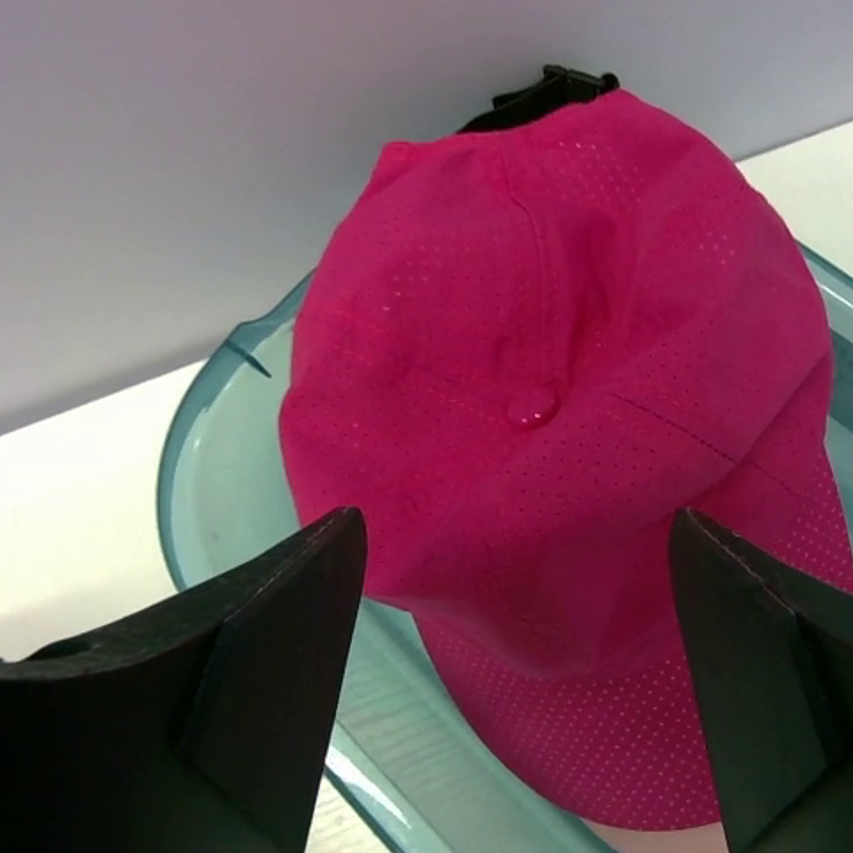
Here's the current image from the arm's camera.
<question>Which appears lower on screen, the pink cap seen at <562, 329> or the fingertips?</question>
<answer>the fingertips</answer>
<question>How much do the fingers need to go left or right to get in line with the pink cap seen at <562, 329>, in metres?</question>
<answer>right 0.016 metres</answer>
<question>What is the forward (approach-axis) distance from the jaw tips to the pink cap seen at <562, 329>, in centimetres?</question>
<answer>approximately 7.4 centimetres</answer>
